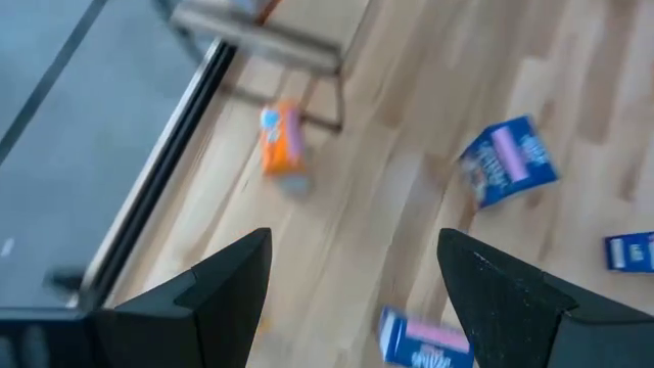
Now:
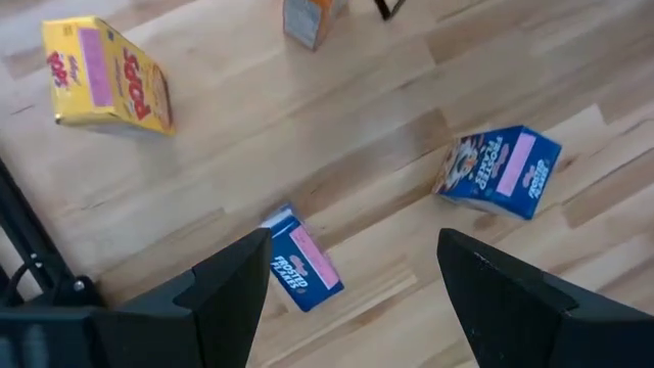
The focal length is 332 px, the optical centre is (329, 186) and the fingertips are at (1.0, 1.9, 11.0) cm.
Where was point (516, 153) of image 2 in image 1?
[505, 144]
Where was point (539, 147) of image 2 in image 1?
[515, 128]
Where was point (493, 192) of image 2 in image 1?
[513, 184]
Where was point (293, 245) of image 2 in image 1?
[415, 340]
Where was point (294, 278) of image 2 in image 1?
[438, 361]
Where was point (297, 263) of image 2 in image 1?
[429, 348]
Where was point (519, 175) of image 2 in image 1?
[521, 157]
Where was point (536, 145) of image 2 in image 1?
[512, 128]
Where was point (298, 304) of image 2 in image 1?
out of view
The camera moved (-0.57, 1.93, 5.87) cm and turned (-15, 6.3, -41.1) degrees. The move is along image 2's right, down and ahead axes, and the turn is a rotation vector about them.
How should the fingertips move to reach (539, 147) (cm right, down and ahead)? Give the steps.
In image 1: (515, 128)
Lens distortion: small
Corrected for the turn = (515, 128) rotated by (15, -6.3, 41.1) degrees = (498, 172)
Parallax in x = 498 - 539 = -41 px
Pixels from centre = 498 - 329 = 169 px
Depth = (focal length * move right - pixels from centre * move ahead) / parallax = (332 * (-0.57) - 169 * 5.87) / (-41) = (-189.24 - 992.03) / (-41) = -1181.27 / (-41) = 28.8 cm
Right of the camera ~ 18.4 cm
Down from the camera ~ -3.4 cm
From the fingertips = (right, down, depth) - fingertips = (18.4, -3.4, 28.8) - (1.0, 1.9, 11.0) = (17.4, -5.3, 17.8) cm
Between the fingers? no
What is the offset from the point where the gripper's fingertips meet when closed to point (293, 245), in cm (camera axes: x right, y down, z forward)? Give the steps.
In image 1: (415, 340)
Lens distortion: small
Corrected for the turn = (415, 340) rotated by (15, -6.3, 41.1) degrees = (292, 254)
Parallax in y = 254 - 245 = 9 px, too small to triangulate
Depth by eye ~ 25.5 cm
Right of the camera = (x - centre x) * depth / focal length = (293 - 329) * 25.5 / 332 = -2.8 cm
Down from the camera = (y - centre y) * depth / focal length = (245 - 186) * 25.5 / 332 = 4.5 cm
From the fingertips = (right, down, depth) - fingertips = (-2.8, 4.5, 25.5) - (1.0, 1.9, 11.0) = (-3.8, 2.6, 14.5) cm
Between the fingers? no
